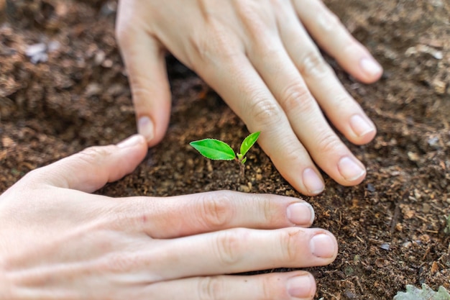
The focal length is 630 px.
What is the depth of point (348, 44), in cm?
31.9
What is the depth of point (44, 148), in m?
0.309
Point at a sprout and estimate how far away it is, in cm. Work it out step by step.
Position in the image: (225, 150)
Endpoints: (189, 144), (249, 149)
Size in the image = √((249 - 189)² + (149 - 144)²) = 60 px
True size ≈ 2.4 cm
Depth = focal length · true size / size in the image = 630 · 2.4 / 60 = 25.2 cm
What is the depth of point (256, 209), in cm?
25.0
